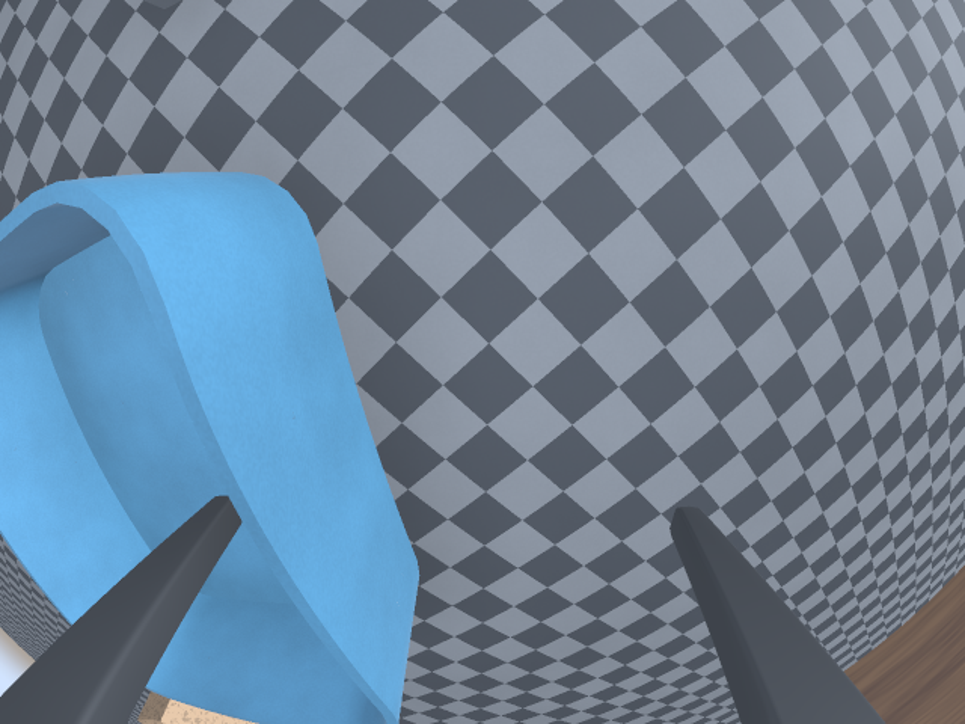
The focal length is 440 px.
What forward distance along the approach axis separates the fingertips from the spot at pixel column 472, row 430? Answer: 4 cm
What's the left-right and up-down distance between where the gripper is pointing and the bin near column 254, row 415? Answer: Left by 3 cm, then up by 3 cm
What's the sideways correction so the jaws line up with the spot at pixel column 403, row 723? Answer: Left by 4 cm
Which vertical way does the arm shift, in its camera's picture, to aim straight at the spot at pixel column 403, row 723? Answer: Down
